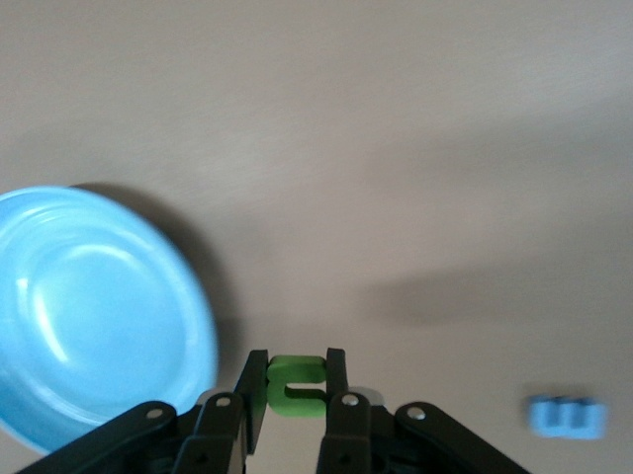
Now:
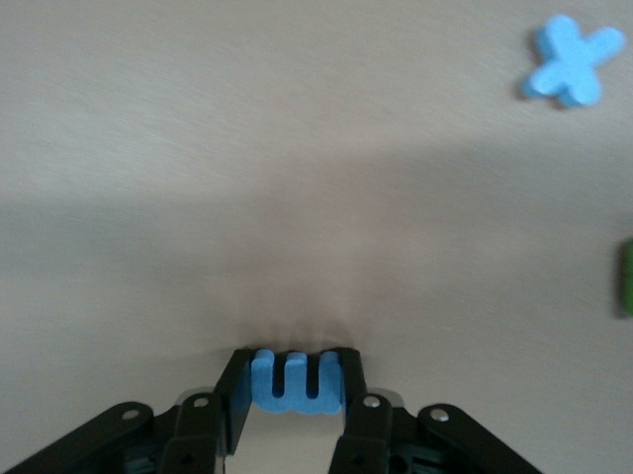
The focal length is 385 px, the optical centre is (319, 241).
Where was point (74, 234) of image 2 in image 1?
[381, 331]
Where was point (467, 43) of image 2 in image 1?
out of view
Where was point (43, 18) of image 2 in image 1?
[371, 208]
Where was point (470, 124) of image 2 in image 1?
out of view
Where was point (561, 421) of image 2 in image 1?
out of view
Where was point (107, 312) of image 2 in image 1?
[400, 377]
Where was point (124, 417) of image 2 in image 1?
on the gripper
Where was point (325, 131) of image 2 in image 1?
[552, 262]
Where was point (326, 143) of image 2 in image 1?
[552, 269]
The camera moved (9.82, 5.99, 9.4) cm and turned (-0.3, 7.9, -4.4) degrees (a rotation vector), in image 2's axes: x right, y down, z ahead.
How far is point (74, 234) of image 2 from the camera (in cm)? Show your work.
Match in image 1: (381, 331)
Lens distortion: small
With the camera's turn undone = (381, 331) rotated by (0.3, -7.9, 4.4) degrees = (321, 330)
Parallax in x = 321 − 74 = 247 px
Pixels from centre = 321 − 319 = 2 px
Depth = (focal length × move right − pixels from centre × move ahead) ÷ parallax = (385 × 9.82 − 2 × 9.4) ÷ 247 = (3780.7 − 18.8) ÷ 247 = 3761.9 ÷ 247 = 15.2 cm
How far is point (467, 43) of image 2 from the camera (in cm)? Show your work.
Match in image 1: out of view, so can't triangulate
Estimated depth ≈ 13.2 cm
